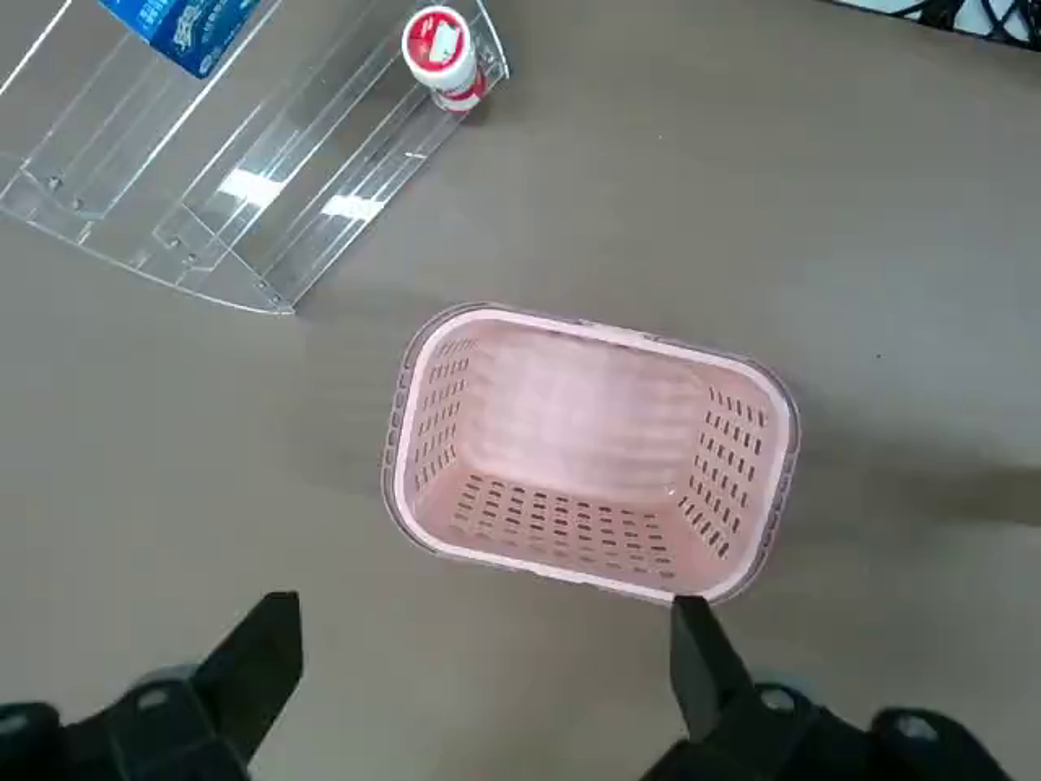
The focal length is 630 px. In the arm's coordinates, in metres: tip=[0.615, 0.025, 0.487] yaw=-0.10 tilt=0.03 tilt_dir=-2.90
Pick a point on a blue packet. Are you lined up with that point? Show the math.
Blue packet: at (189, 31)
Going straight down, the gripper lands at: (534, 384)
Error right in the image ≈ -0.204 m
Error up in the image ≈ 0.242 m
Image right, in the arm's axes = (cos(yaw), sin(yaw)) = (cos(-0.10), sin(-0.10)) = (0.995, -0.100)
Image up, in the arm's axes = (-sin(yaw), cos(yaw)) = (0.100, 0.995)
Move = error right * image right + error up * image up = -0.204 * (0.995, -0.100) + 0.242 * (0.100, 0.995) = (-0.179, 0.261) m
Target = tip + move = (0.615, 0.025) + (-0.179, 0.261) = (0.436, 0.286) m
Length of the move = sqrt((-0.179)^2 + 0.261^2) = 0.316 m
Lined up (within 0.02 m)? 0.316 >= 0.02, so no
